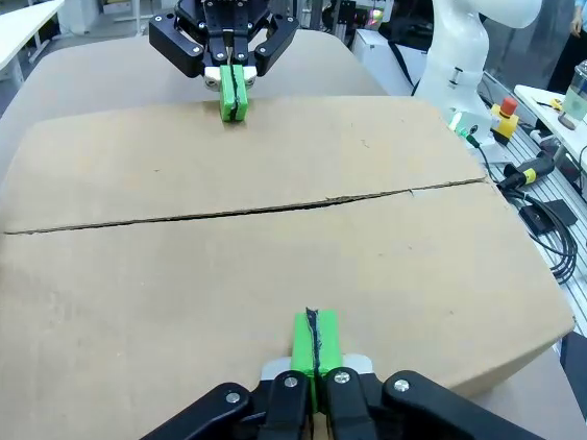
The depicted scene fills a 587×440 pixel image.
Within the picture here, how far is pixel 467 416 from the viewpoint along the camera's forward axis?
3.16 inches

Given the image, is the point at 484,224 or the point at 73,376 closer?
the point at 73,376

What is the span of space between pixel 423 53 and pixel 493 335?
80.00 inches

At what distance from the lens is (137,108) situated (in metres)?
0.278

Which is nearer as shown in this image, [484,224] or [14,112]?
[484,224]

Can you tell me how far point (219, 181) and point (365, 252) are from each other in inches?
3.85

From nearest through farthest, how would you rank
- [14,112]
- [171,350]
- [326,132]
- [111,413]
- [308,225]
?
[111,413]
[171,350]
[308,225]
[326,132]
[14,112]

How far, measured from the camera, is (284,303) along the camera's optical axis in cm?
17.6

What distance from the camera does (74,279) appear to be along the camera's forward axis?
170 mm

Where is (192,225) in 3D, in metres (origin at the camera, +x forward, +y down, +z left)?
(0.203, 0.003, 0.056)

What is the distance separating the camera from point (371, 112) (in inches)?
11.98

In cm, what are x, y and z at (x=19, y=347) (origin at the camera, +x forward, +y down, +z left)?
(13.9, 6.0, 13.1)

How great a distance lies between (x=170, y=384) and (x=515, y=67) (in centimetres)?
367.0

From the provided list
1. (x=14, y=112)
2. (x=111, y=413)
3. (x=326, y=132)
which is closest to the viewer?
(x=111, y=413)

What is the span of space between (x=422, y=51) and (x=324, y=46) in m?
1.481

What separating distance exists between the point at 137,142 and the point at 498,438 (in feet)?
0.859

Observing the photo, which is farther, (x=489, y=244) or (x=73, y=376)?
(x=489, y=244)

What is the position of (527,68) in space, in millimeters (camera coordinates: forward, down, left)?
(2789, -1391, -2130)

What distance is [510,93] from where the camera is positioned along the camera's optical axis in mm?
2883

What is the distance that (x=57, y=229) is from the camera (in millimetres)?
190

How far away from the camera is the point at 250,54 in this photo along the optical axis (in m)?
0.277

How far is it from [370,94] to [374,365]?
18.71 inches

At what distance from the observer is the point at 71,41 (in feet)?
9.314
